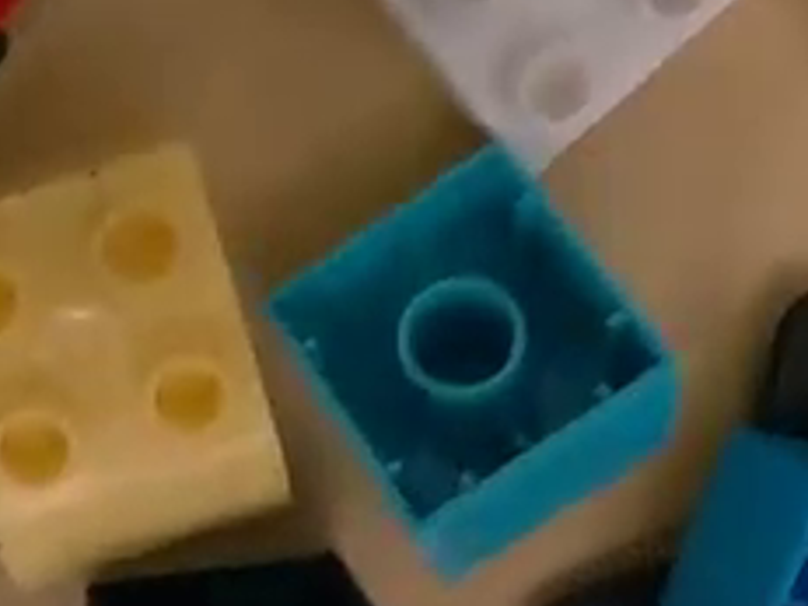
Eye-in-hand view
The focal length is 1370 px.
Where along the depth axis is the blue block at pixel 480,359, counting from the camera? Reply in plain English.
From where the picture was taken, the blue block at pixel 480,359 is about 150 millimetres away.
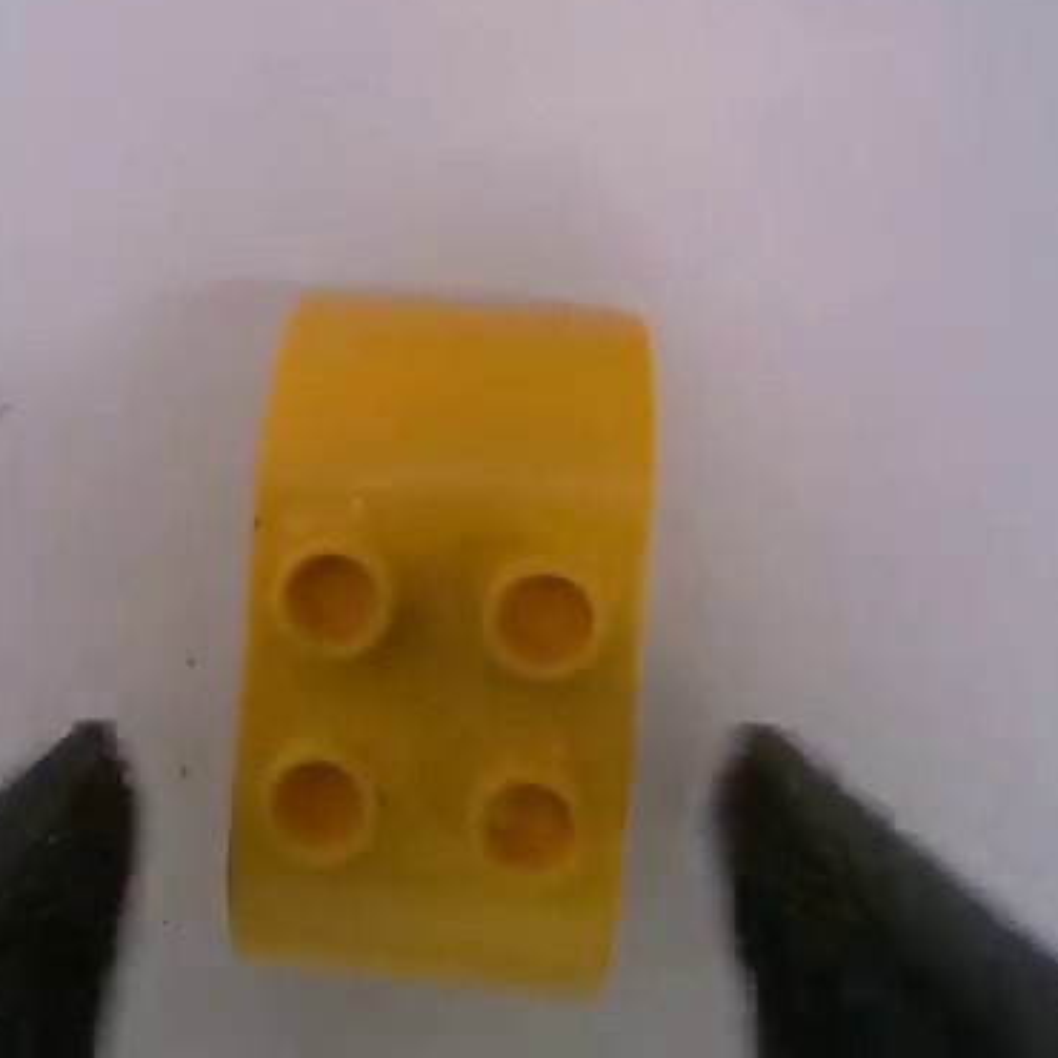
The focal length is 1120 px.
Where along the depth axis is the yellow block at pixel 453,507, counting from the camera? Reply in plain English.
From where the picture was taken, the yellow block at pixel 453,507 is about 84 millimetres away.
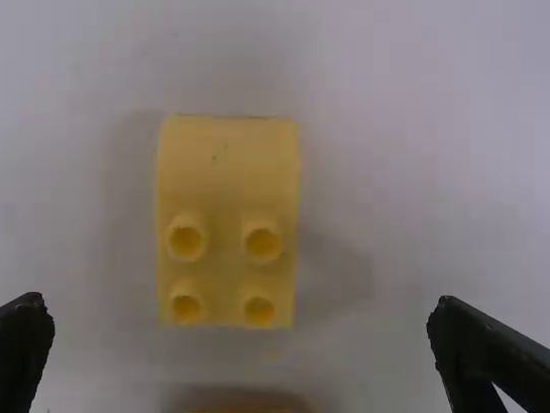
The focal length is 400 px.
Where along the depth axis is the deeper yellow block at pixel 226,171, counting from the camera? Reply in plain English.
From where the picture was taken, the deeper yellow block at pixel 226,171 is about 83 millimetres away.
